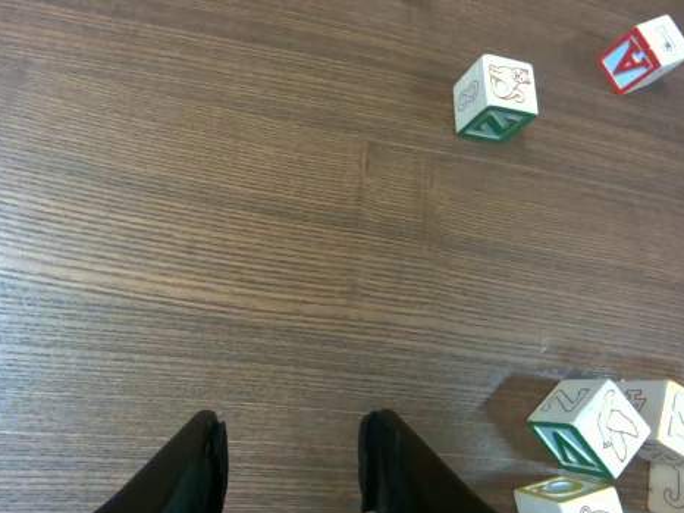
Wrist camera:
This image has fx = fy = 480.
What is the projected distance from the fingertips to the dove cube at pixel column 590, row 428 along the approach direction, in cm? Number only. 7.8
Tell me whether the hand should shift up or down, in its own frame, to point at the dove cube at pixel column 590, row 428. down
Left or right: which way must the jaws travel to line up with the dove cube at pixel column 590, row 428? right
